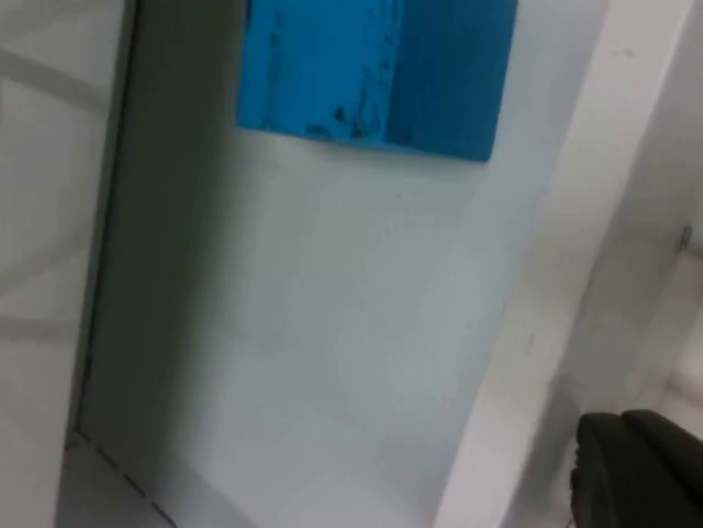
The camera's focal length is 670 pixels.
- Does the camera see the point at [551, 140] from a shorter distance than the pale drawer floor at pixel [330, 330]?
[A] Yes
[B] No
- A
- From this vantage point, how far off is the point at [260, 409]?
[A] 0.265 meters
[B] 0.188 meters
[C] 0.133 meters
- A
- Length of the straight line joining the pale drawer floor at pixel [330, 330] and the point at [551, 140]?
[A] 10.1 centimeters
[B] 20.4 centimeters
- A
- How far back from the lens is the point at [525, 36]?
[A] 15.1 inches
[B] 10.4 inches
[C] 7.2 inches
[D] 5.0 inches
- C
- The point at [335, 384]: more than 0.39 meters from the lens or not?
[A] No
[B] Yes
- A
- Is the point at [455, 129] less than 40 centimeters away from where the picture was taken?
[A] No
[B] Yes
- B
